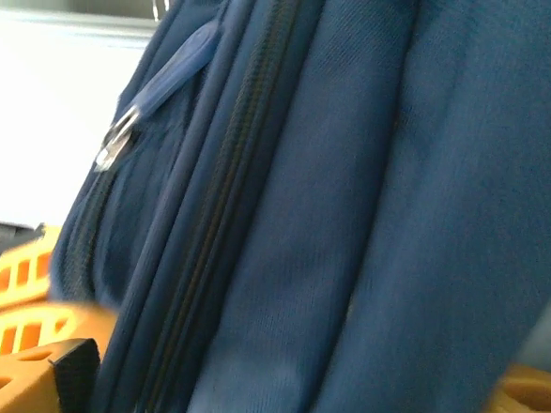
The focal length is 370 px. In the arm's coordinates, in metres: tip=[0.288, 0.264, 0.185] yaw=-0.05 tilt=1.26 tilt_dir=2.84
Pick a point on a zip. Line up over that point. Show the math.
Zip: at (260, 80)
Going straight down, the gripper lands at: (256, 363)
Gap right in the image ≈ 0.008 m
Gap up in the image ≈ 0.067 m
Image right, in the arm's axes = (cos(yaw), sin(yaw)) = (cos(-0.05), sin(-0.05)) = (0.999, -0.050)
Image up, in the arm's axes = (-sin(yaw), cos(yaw)) = (0.050, 0.999)
Move = gap right · image right + gap up · image up = 0.008 · (0.999, -0.050) + 0.067 · (0.050, 0.999) = (0.011, 0.067) m
New position = tip + move = (0.288, 0.264) + (0.011, 0.067) = (0.299, 0.331) m
Distance to move = √(0.011² + 0.067²) = 0.068 m
Lined up already (within 0.02 m)? 0.068 ≥ 0.02, so no
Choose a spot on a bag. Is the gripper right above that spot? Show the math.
Bag: at (310, 216)
Going straight down, the gripper lands at: (256, 363)
Gap right in the image ≈ 0.019 m
Gap up in the image ≈ 0.042 m
Image right, in the arm's axes = (cos(yaw), sin(yaw)) = (cos(-0.05), sin(-0.05)) = (0.999, -0.050)
Image up, in the arm's axes = (-sin(yaw), cos(yaw)) = (0.050, 0.999)
Move = gap right · image right + gap up · image up = 0.019 · (0.999, -0.050) + 0.042 · (0.050, 0.999) = (0.021, 0.041) m
New position = tip + move = (0.288, 0.264) + (0.021, 0.041) = (0.309, 0.305) m
Distance to move = √(0.021² + 0.041²) = 0.046 m
Lined up (within 0.02 m)? 0.046 ≥ 0.02, so no
